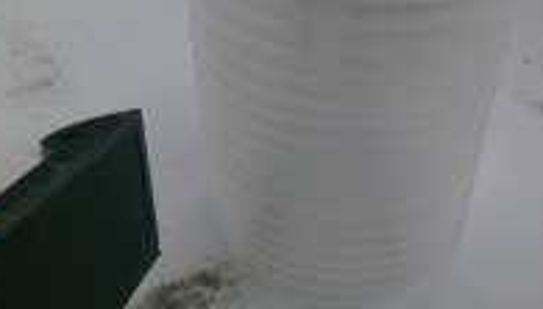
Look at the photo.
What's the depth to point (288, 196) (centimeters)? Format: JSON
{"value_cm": 13.5}

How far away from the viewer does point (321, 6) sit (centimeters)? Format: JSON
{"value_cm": 10.6}

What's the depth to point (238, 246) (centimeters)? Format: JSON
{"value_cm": 16.0}

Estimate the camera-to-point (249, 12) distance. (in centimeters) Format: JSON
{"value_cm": 11.3}

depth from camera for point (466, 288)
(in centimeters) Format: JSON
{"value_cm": 15.4}

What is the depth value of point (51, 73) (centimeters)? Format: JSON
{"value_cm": 23.4}

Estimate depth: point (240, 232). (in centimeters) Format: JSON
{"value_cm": 15.4}

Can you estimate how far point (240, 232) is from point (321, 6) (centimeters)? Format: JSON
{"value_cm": 6.8}

